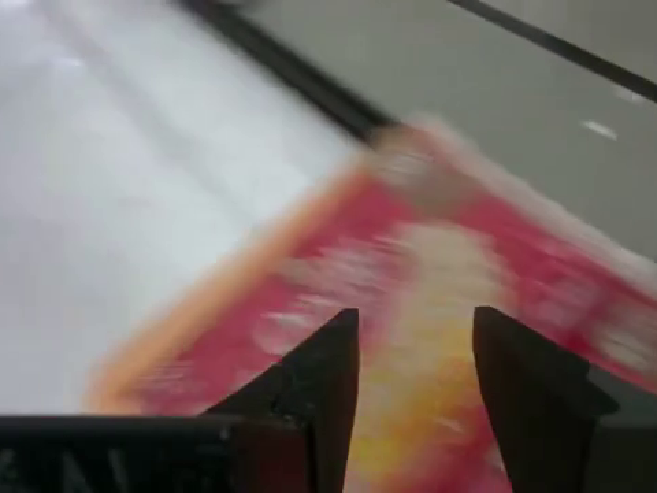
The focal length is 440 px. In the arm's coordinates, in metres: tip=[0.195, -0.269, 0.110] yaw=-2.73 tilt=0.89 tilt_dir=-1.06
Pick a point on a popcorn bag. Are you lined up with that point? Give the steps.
Popcorn bag: at (426, 240)
Where the gripper would land if it went straight down: (419, 377)
Offset right in the picture ≈ 0.005 m
Offset up in the picture ≈ 0.054 m
Picture right, in the arm's axes = (cos(yaw), sin(yaw)) = (cos(-2.73), sin(-2.73)) = (-0.916, -0.400)
Picture up, in the arm's axes = (-sin(yaw), cos(yaw)) = (0.400, -0.916)
Move = offset right × picture right + offset up × picture up = 0.005 × (-0.916, -0.400) + 0.054 × (0.400, -0.916) = (0.017, -0.051) m
New position = tip + move = (0.195, -0.269) + (0.017, -0.051) = (0.212, -0.320) m
Length of the move = √(0.017² + (-0.051)²) = 0.054 m
Lined up (within 0.02 m)? 0.054 ≥ 0.02, so no
